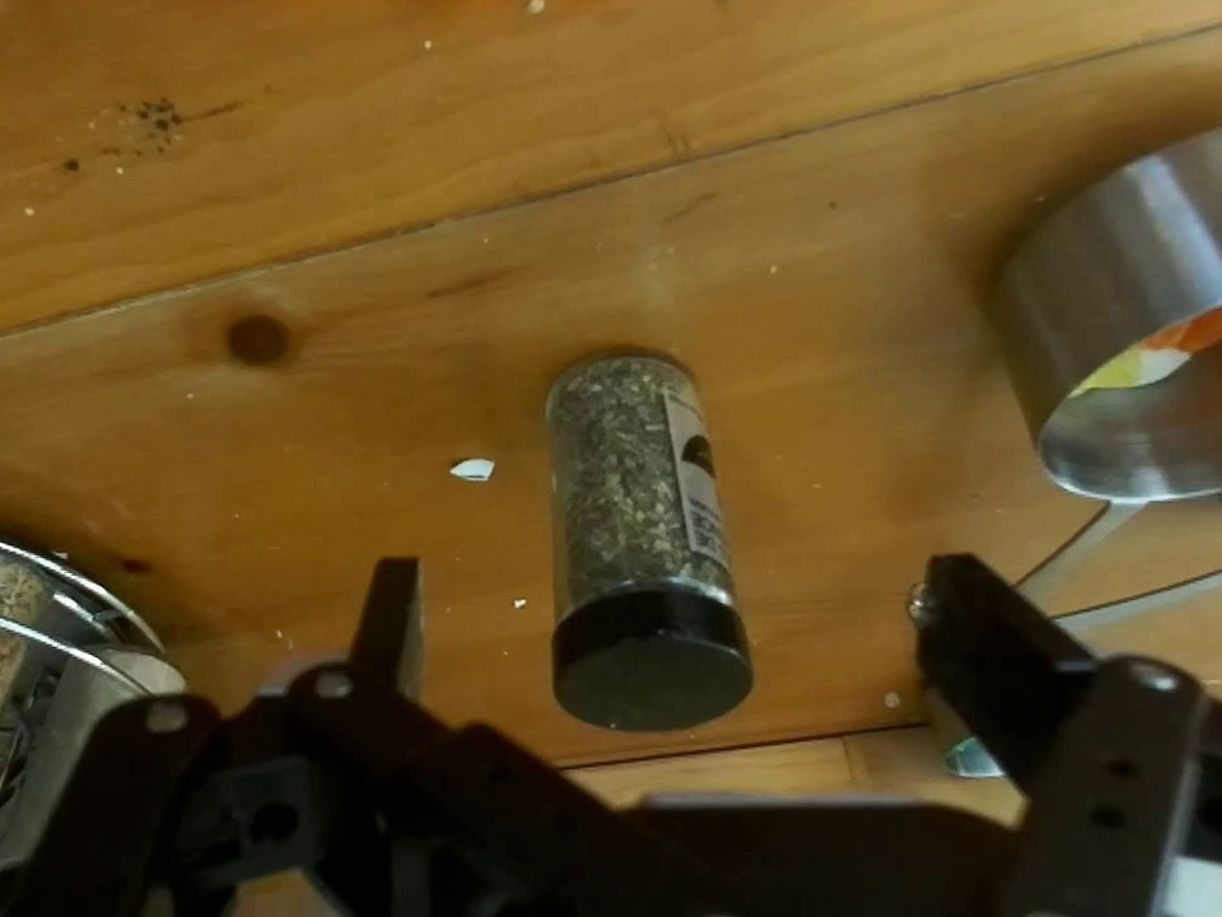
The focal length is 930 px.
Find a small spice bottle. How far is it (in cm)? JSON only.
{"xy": [652, 651], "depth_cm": 19.7}
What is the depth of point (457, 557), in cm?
32.2
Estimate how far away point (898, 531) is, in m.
0.312
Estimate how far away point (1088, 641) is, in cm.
36.5
